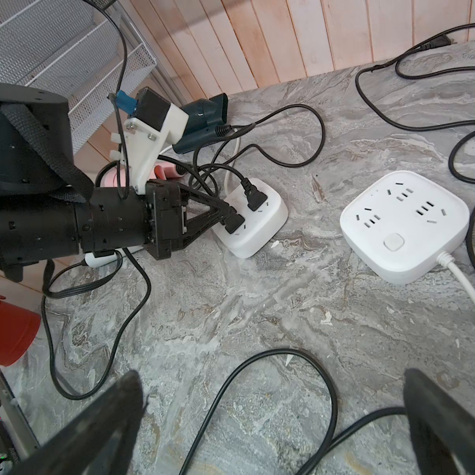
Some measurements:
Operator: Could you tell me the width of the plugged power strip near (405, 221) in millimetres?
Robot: 103
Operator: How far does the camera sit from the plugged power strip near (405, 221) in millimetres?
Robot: 261
